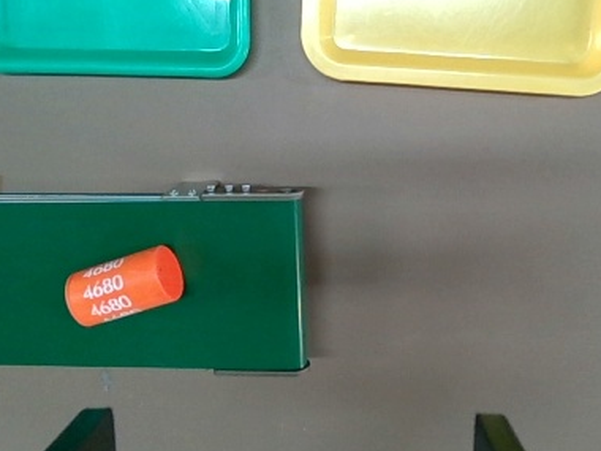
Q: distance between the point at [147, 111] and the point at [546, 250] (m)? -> They're about 0.382m apart.
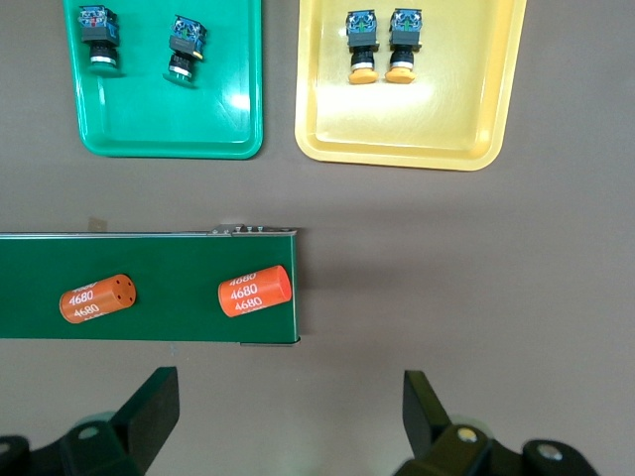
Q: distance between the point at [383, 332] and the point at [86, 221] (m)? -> They're about 0.478m apart.
